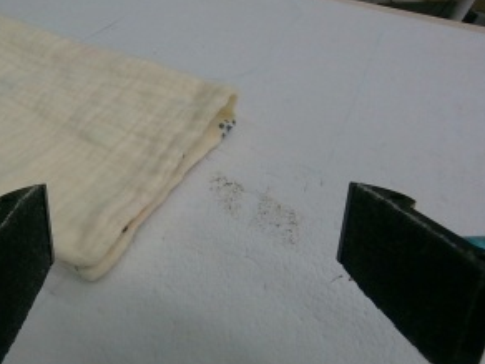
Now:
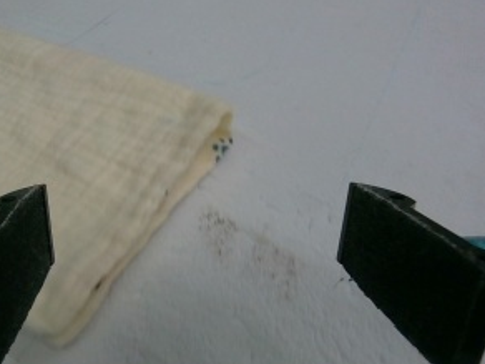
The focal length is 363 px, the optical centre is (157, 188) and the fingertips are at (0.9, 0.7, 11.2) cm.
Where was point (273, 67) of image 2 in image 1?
[265, 68]
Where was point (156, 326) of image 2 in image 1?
[178, 264]
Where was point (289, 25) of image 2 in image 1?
[275, 36]
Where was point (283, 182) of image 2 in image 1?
[280, 155]
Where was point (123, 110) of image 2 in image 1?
[139, 92]
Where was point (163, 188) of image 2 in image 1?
[181, 151]
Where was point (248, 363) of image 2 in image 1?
[262, 291]
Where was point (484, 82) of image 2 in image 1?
[438, 87]
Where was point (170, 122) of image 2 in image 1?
[182, 103]
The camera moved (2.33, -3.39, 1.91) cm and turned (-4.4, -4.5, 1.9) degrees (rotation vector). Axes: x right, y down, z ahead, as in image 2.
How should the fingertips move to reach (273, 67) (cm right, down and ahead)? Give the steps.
In image 1: (265, 68)
Lens distortion: small
Corrected for the turn = (265, 68) rotated by (4.4, 4.5, -1.9) degrees = (296, 28)
Parallax in y = 28 - 67 = -39 px
Pixels from centre = 28 - 188 = -160 px
Depth = (focal length * move down - pixels from centre * move ahead) / parallax = (363 * (-3.39) - (-160) * 1.91) / (-39) = (-1230.57 - (-305.6)) / (-39) = -924.97 / (-39) = 23.7 cm
Right of the camera = (x - centre x) * depth / focal length = (273 - 157) * 23.7 / 363 = 7.6 cm
Down from the camera = (y - centre y) * depth / focal length = (67 - 188) * 23.7 / 363 = -7.9 cm
From the fingertips = (right, down, depth) - fingertips = (7.6, -7.9, 23.7) - (0.9, 0.7, 11.2) = (6.7, -8.6, 12.5) cm
Between the fingers? no
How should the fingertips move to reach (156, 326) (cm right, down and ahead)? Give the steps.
In image 1: (178, 264)
Lens distortion: small
Corrected for the turn = (178, 264) rotated by (4.4, 4.5, -1.9) degrees = (208, 235)
Parallax in y = 235 - 326 = -91 px
Pixels from centre = 235 - 188 = 47 px
Depth = (focal length * move down - pixels from centre * move ahead) / parallax = (363 * (-3.39) - 47 * 1.91) / (-91) = (-1230.57 - 89.77) / (-91) = -1320.34 / (-91) = 14.5 cm
Right of the camera = (x - centre x) * depth / focal length = (156 - 157) * 14.5 / 363 = 0.0 cm
Down from the camera = (y - centre y) * depth / focal length = (326 - 188) * 14.5 / 363 = 5.5 cm
From the fingertips = (right, down, depth) - fingertips = (0.0, 5.5, 14.5) - (0.9, 0.7, 11.2) = (-0.9, 4.8, 3.3) cm
Between the fingers? no
